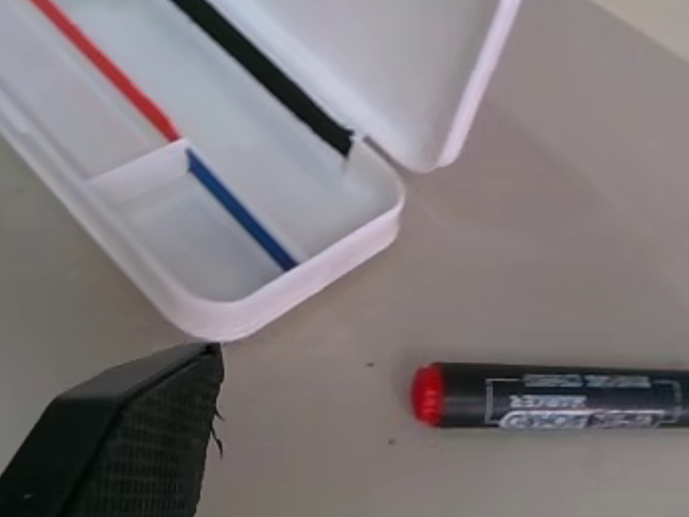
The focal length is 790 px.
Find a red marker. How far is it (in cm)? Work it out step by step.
Position in the image: (591, 397)
Edge pixels: (592, 427), (593, 367)
Size in pixels = √((593 − 592)² + (427 − 367)²) = 60 px
Real size ≈ 1.9 cm
Distance from the camera = focal length × real size / size in pixels = 790 × 1.9 / 60 = 25.0 cm
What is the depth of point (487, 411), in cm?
23.6
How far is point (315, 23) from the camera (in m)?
0.275
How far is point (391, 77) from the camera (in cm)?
26.4
